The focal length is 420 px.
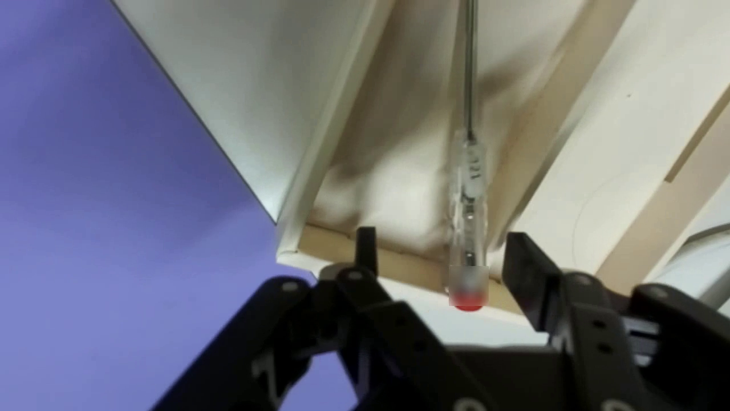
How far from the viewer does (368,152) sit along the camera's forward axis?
17.3cm

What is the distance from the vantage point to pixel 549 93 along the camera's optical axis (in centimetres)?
17.4

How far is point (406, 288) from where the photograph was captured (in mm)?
182

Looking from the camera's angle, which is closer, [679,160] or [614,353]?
[614,353]

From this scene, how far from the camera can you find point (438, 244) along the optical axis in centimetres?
20.2

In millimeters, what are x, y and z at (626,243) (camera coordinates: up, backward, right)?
(-19, -221, 137)

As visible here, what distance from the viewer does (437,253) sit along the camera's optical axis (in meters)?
0.20

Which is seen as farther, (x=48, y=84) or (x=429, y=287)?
(x=429, y=287)

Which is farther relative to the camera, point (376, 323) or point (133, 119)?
point (133, 119)

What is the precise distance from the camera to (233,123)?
0.524 ft

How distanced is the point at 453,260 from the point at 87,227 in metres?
0.15

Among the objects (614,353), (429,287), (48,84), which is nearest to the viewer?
(614,353)

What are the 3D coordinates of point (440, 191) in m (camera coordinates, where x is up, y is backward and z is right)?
(0.007, -0.189, 0.033)

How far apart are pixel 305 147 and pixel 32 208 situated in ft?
0.35

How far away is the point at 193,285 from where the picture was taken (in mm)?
187

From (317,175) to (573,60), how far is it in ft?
0.36

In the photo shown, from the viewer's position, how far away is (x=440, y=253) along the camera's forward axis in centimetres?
20.4

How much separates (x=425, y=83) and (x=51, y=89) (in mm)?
133

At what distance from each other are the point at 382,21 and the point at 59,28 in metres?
0.11

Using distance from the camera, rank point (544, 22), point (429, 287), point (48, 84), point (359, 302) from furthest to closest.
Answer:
point (429, 287) > point (544, 22) > point (48, 84) > point (359, 302)

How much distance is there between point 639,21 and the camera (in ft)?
0.56

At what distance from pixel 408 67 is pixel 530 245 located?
81mm

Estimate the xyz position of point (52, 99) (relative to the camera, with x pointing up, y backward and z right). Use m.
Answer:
(0.037, -0.144, -0.109)
